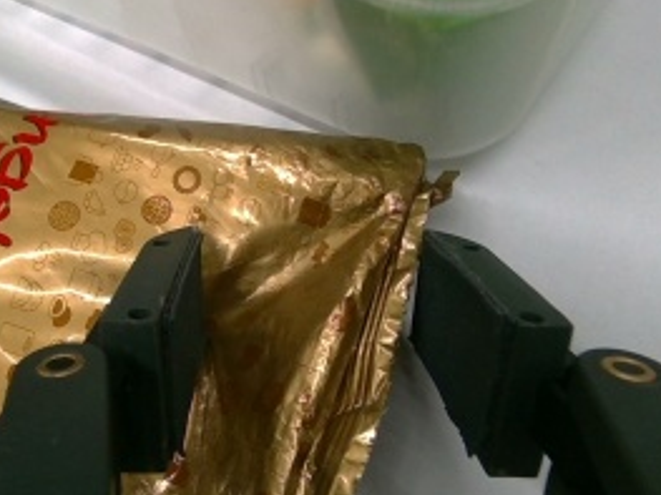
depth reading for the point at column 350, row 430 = 8.0 centimetres
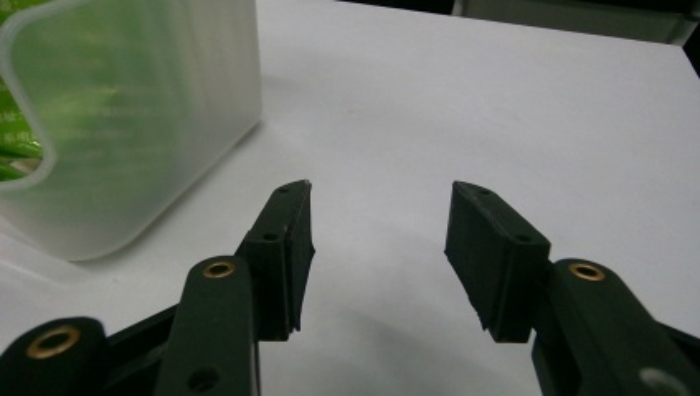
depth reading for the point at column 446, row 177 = 18.5 centimetres
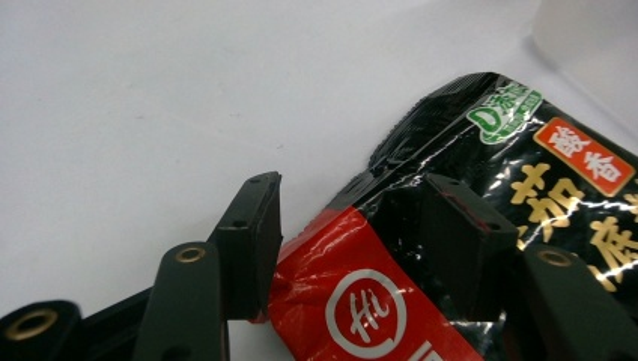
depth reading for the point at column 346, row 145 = 16.4 centimetres
